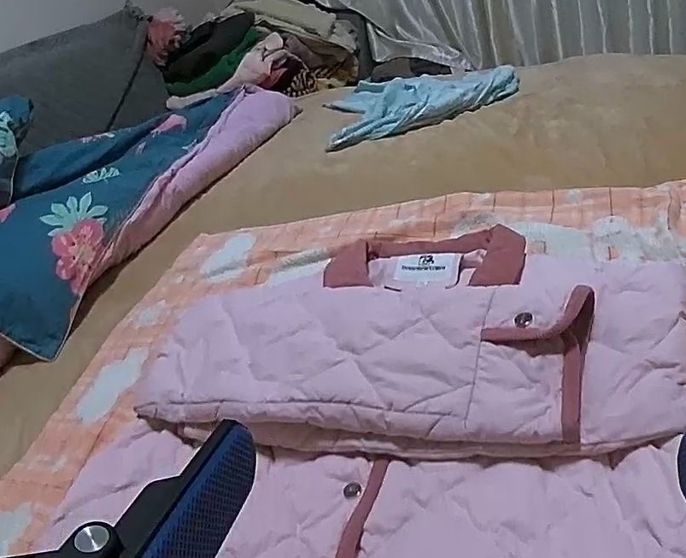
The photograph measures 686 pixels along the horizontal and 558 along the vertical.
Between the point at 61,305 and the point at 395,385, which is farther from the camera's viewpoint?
the point at 61,305

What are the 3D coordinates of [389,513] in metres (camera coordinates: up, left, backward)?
(-0.161, -0.026, -0.336)

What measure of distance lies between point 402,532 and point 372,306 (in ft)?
0.681

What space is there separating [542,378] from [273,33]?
2208mm

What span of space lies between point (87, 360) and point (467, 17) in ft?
8.092

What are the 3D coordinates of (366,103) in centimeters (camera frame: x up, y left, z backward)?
(51.7, -5.6, -149.8)

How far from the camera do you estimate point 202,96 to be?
2040mm

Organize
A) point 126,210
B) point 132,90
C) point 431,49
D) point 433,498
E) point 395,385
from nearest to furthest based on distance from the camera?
point 433,498 → point 395,385 → point 126,210 → point 132,90 → point 431,49

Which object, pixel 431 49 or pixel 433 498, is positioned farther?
pixel 431 49

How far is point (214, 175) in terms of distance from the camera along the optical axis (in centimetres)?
125.9

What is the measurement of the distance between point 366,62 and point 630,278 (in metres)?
2.377

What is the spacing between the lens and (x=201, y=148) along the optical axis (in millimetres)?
1271

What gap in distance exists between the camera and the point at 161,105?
2.133 meters

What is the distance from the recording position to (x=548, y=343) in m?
0.375

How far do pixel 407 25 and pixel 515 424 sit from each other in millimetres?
2657

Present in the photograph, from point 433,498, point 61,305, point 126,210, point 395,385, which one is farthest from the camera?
point 126,210

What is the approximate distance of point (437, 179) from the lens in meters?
0.875

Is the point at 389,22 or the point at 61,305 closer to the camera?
the point at 61,305

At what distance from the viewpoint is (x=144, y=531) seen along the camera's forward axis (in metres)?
0.079

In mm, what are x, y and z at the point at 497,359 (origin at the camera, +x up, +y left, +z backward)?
(-61, -115, -378)

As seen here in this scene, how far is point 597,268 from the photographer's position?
0.483 m

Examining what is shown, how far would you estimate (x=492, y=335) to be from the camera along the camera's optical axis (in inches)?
15.42

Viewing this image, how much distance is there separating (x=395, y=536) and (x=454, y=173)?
2.241 ft
